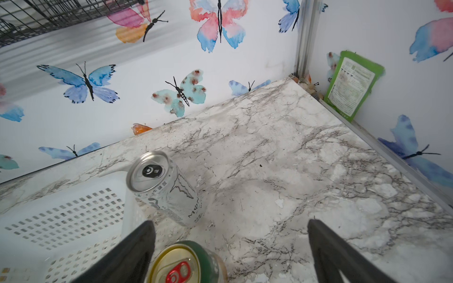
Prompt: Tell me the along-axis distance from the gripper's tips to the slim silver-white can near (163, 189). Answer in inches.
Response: 3.1 in

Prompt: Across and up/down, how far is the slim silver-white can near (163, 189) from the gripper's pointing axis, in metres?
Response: Left 0.076 m, then down 0.042 m

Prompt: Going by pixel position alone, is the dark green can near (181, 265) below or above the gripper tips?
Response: Below

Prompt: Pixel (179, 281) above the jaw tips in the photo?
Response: No

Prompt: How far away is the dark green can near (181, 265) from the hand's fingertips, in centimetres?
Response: 9.8 cm

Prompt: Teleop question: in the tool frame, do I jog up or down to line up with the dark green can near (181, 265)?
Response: Down

